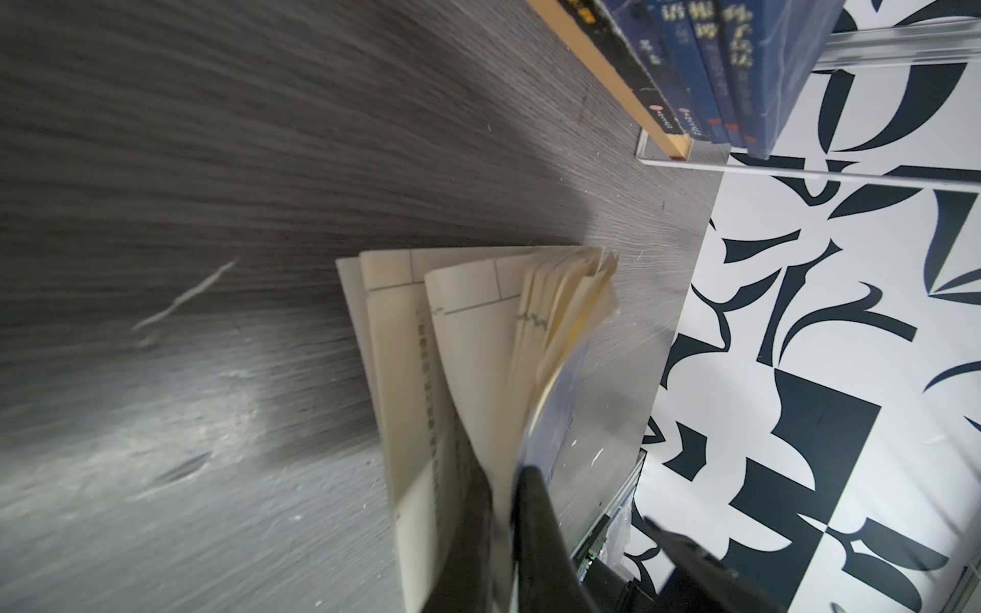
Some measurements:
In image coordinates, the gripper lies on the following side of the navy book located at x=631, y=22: left.
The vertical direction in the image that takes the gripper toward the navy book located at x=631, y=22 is up.
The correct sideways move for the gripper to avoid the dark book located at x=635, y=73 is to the left.
